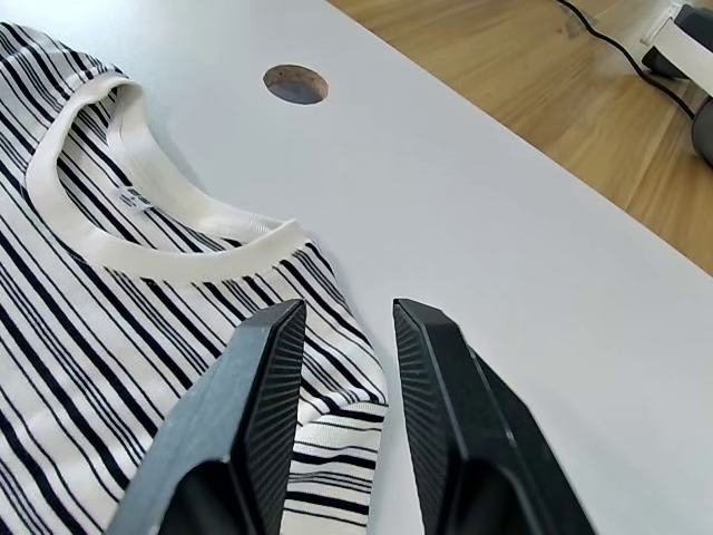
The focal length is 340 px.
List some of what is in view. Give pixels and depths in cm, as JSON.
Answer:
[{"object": "collar", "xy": [167, 263], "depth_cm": 17.1}]

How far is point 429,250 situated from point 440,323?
0.14 m

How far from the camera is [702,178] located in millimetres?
338

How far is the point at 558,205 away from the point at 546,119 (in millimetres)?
117

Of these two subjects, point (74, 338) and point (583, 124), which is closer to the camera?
point (74, 338)

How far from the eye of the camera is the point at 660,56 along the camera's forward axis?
0.40 m

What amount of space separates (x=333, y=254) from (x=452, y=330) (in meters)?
0.13

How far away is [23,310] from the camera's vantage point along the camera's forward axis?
145mm

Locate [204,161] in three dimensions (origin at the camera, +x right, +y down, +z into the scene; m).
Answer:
(-0.092, -0.077, 0.208)

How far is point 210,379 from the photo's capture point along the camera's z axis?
65 millimetres

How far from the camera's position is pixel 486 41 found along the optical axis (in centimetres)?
37.1

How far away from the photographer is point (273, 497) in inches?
2.62

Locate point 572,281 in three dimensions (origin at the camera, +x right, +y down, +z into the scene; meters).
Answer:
(0.145, -0.004, 0.226)

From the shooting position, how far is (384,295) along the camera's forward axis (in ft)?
0.63

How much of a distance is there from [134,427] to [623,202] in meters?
0.37

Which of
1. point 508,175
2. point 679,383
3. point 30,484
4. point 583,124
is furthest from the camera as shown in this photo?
point 583,124

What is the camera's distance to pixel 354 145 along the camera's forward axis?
242 millimetres

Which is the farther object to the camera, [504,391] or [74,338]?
[74,338]
